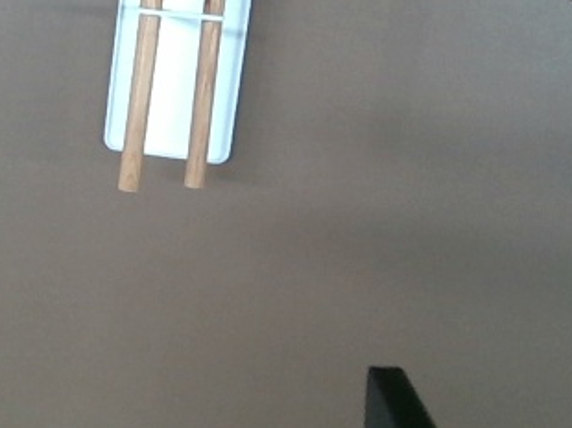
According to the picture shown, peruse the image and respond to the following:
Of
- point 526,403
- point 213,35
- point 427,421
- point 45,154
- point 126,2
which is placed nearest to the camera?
point 427,421

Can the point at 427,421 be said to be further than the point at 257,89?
No

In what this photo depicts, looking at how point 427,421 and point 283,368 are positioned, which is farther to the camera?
point 283,368

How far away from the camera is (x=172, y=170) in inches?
23.71

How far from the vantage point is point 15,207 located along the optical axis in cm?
59.8

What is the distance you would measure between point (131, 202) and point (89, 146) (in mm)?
60

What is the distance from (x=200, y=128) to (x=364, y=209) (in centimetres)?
19.0

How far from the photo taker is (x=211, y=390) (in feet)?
2.169

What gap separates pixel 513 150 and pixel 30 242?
0.421 meters

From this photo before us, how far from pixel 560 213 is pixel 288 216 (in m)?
0.232

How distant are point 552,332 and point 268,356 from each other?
0.251m

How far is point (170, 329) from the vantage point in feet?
2.105

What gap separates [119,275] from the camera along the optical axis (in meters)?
0.624

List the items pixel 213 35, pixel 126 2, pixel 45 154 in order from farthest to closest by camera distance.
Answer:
pixel 45 154, pixel 126 2, pixel 213 35

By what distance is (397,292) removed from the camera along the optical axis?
651 millimetres

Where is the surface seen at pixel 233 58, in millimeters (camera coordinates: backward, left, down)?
(-576, 43, -127)

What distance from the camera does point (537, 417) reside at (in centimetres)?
69.6

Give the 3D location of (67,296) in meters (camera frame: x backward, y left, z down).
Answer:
(-0.625, 0.193, 0.073)

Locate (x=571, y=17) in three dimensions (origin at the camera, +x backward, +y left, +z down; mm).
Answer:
(-598, -232, -161)

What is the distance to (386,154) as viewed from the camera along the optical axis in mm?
616

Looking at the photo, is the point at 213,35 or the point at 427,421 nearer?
the point at 427,421

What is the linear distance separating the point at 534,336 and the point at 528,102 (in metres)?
0.209

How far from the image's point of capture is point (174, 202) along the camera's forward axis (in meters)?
0.610
